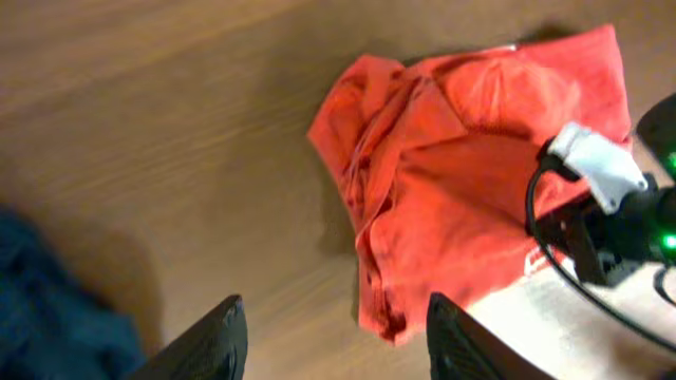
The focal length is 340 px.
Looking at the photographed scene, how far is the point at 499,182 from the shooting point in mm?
347

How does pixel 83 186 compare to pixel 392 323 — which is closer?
pixel 83 186

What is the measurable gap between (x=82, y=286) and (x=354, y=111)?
292 mm

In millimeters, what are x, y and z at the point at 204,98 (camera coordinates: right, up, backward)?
(-122, 83, -309)

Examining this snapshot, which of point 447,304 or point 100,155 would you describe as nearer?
point 447,304

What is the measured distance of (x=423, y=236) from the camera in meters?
0.340

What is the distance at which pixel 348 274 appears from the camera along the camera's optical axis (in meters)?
0.347

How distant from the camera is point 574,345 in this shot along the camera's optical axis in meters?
0.412

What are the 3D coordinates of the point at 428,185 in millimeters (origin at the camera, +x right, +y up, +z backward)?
(88, 5, -340)

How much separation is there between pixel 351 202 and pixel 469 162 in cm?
12.6

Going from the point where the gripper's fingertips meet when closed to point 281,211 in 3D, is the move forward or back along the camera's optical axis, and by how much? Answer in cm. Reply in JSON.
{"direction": "forward", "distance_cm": 23.4}

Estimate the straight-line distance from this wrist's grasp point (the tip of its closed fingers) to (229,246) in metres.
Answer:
0.249

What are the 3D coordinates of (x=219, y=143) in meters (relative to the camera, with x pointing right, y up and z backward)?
(-0.110, 0.044, -0.314)

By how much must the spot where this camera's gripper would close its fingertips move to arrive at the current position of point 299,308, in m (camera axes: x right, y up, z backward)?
(-0.038, -0.083, -0.243)

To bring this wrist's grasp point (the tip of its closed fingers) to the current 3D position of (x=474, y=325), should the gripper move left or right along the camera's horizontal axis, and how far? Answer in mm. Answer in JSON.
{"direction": "right", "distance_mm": 30}

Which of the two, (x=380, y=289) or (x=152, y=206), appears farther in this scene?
(x=380, y=289)

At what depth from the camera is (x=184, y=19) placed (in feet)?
0.988

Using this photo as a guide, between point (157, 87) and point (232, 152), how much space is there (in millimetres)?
85

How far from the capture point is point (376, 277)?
1.091 ft

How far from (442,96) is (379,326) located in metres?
0.236

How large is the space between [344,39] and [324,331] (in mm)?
290

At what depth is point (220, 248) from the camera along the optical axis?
320 mm

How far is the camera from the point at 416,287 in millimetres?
339

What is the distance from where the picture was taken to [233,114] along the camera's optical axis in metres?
0.315

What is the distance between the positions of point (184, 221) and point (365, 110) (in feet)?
0.651
